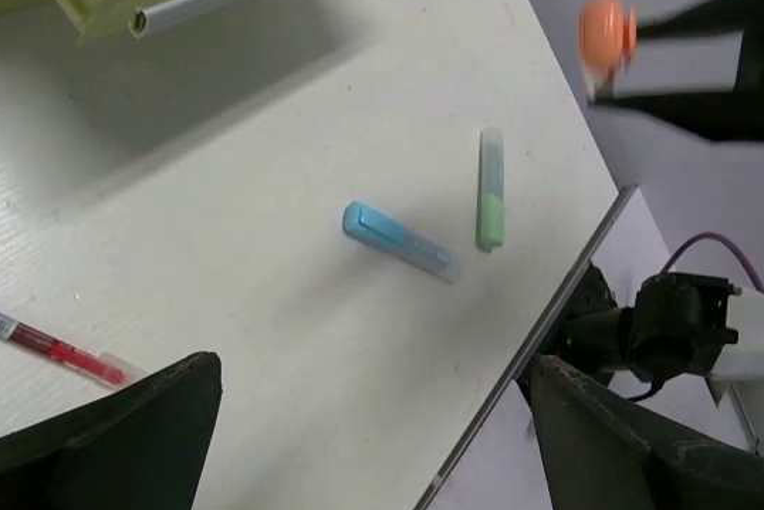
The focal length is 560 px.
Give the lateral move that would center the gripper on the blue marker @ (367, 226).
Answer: Left by 1.5 cm
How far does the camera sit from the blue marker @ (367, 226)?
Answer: 40.0 cm
